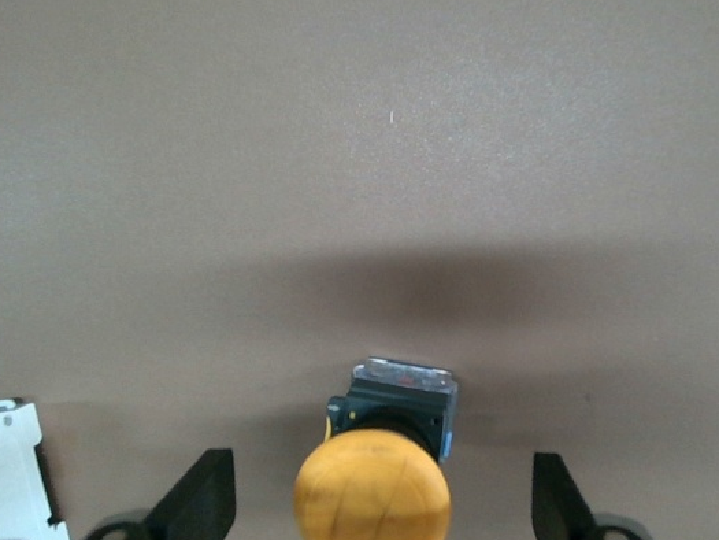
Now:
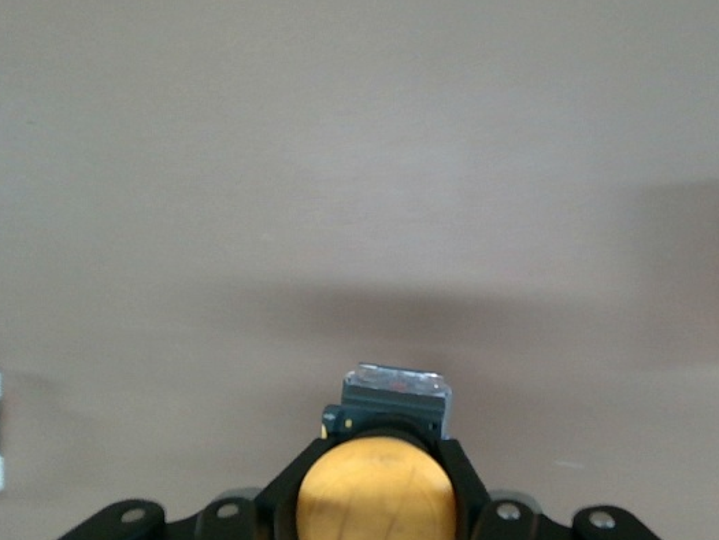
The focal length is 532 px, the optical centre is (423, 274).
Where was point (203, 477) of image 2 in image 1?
hidden
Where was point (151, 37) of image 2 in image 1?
out of view
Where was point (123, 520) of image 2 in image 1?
on the gripper
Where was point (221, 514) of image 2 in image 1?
on the gripper
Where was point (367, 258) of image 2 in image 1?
[586, 120]
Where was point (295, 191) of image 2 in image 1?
[442, 31]
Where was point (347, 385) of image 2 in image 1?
moved
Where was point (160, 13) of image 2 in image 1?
out of view
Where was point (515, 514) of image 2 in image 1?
on the gripper
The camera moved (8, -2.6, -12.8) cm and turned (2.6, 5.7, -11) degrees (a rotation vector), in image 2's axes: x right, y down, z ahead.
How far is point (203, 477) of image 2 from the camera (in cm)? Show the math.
Same point in image 1: hidden, so can't triangulate
Depth ~ 32.8 cm
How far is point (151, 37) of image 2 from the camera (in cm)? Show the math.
Same point in image 1: out of view, so can't triangulate
Depth ~ 30.8 cm
